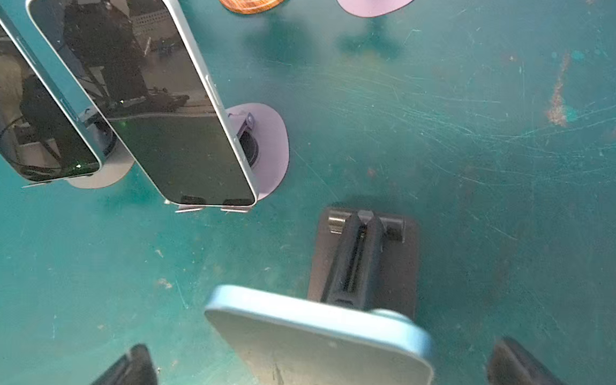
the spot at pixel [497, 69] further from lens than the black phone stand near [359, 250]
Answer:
yep
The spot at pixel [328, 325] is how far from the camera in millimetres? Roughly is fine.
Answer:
That's 101 millimetres.
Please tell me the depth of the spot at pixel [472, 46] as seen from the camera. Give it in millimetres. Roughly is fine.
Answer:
272 millimetres, roughly.
